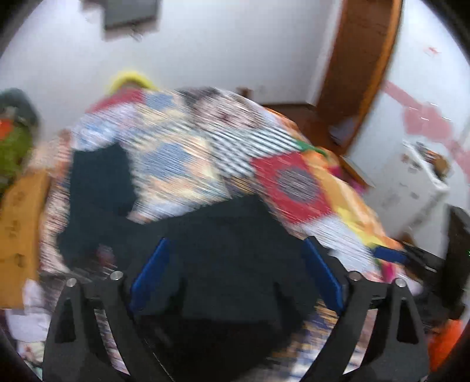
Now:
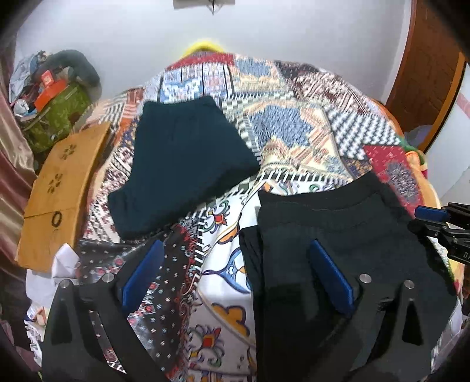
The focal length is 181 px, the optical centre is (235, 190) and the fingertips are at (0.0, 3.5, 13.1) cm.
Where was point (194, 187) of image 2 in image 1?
[104, 222]
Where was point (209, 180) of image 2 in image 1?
[112, 215]
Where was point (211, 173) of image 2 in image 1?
[112, 210]
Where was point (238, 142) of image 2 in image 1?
[128, 183]
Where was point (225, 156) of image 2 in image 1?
[119, 196]
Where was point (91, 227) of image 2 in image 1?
[44, 261]
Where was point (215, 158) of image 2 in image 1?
[114, 198]
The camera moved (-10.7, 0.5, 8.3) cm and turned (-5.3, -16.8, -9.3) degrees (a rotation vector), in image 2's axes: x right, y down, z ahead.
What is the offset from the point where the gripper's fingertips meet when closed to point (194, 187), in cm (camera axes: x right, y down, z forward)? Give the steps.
Match in image 1: (104, 222)
Lens distortion: too large to triangulate
Depth ~ 25.4 cm
Right of the camera = (x - centre x) * depth / focal length = (194 - 235) * 25.4 / 181 = -5.8 cm
Down from the camera = (y - centre y) * depth / focal length = (187 - 190) * 25.4 / 181 = -0.4 cm
From the fingertips = (right, down, depth) - fingertips = (-5.8, -0.4, 25.4) - (0.0, 3.5, 13.1) = (-5.8, -3.9, 12.3) cm
Is that point where the fingertips would close? no
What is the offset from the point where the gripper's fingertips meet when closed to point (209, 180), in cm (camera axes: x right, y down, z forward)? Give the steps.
Match in image 1: (112, 215)
Lens distortion: too large to triangulate
Depth ~ 24.8 cm
Right of the camera ~ -3.7 cm
Down from the camera ~ -1.3 cm
From the fingertips = (right, down, depth) - fingertips = (-3.7, -1.3, 24.8) - (0.0, 3.5, 13.1) = (-3.7, -4.8, 11.7) cm
Is that point where the fingertips would close? no
